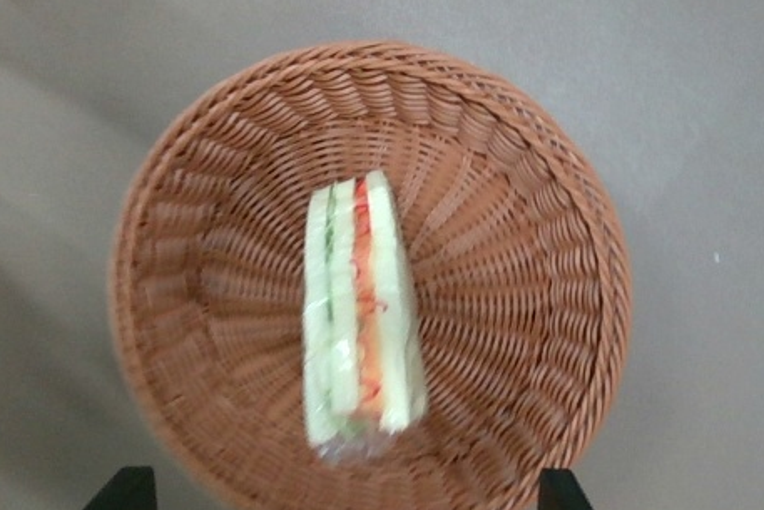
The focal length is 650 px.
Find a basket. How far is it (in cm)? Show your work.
Pixel: (514, 236)
Edges: (112, 296), (629, 296)
Span in pixels = 629 - 112 = 517 px
Real span: about 29.0 cm
Distance from the camera = focal length * real span / span in pixels = 650 * 29.0 / 517 = 36.5 cm
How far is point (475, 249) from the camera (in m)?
0.387
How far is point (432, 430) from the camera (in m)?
0.417
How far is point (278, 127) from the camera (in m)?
0.378
